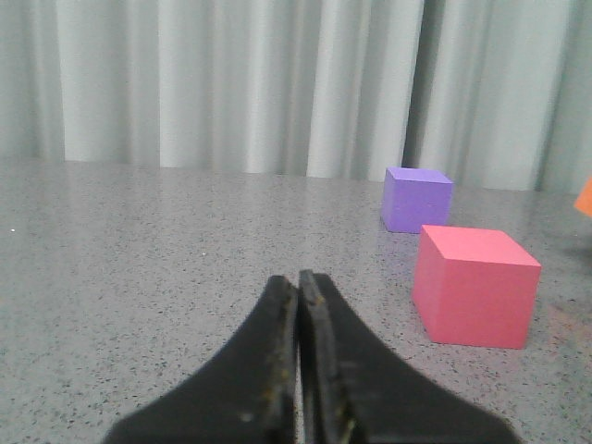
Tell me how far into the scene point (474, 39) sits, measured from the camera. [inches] 26.8 inches
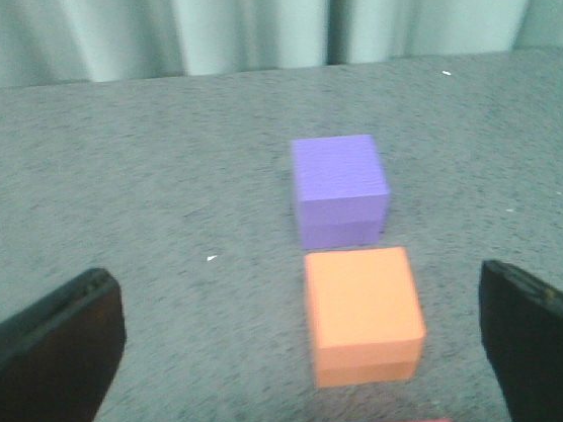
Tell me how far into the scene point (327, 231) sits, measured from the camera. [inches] 14.0 inches
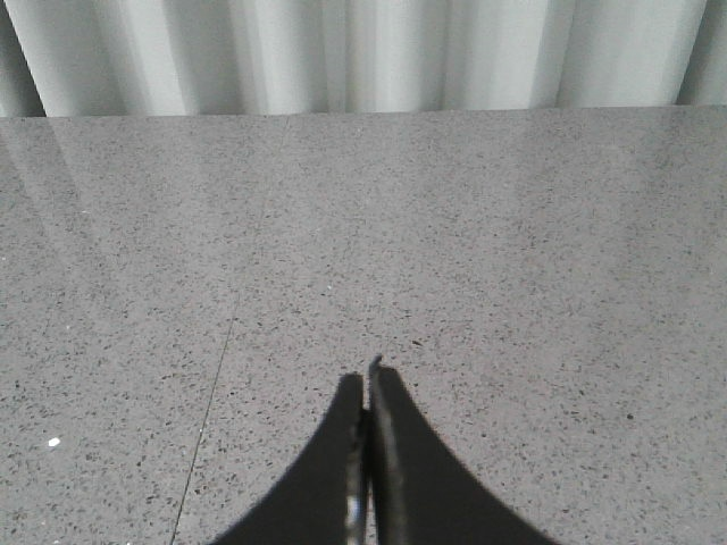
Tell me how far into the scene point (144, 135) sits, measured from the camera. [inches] 23.8 inches
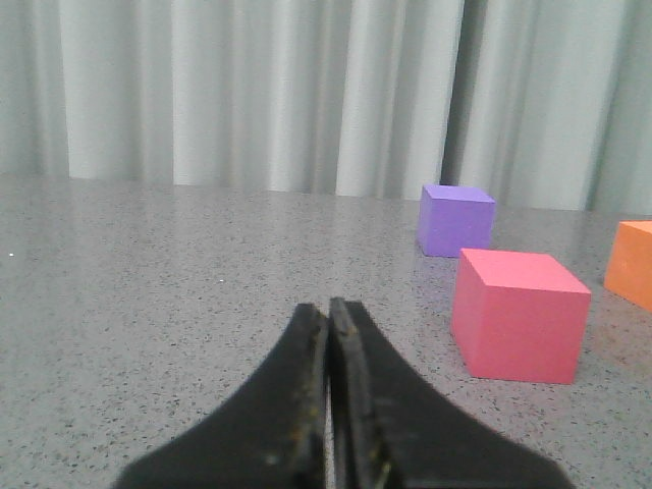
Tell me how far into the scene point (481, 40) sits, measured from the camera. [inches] 26.3 inches
